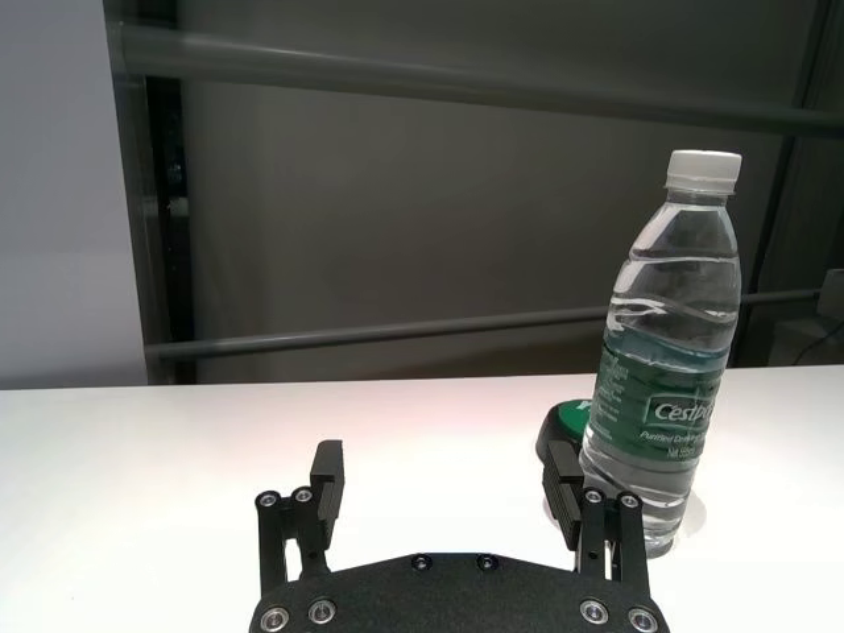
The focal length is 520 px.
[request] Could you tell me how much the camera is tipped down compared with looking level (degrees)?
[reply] 18°.
